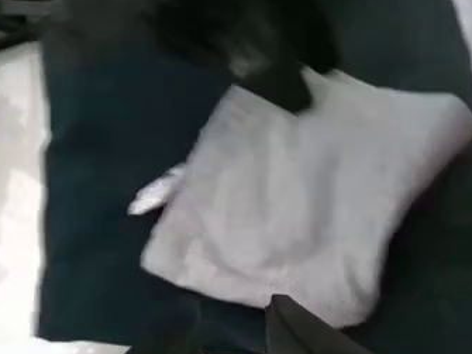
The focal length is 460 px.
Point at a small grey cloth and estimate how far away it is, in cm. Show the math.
Position in the image: (303, 184)
Edges: (253, 305), (364, 83)
Apparent size = sqrt((364 - 253)**2 + (305 - 83)**2) = 248 px
Actual size ~ 11.6 cm
Depth = focal length * actual size / apparent size = 460 * 11.6 / 248 = 21.5 cm
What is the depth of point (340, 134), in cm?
20.7
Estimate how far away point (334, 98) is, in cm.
21.3
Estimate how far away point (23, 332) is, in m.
0.351
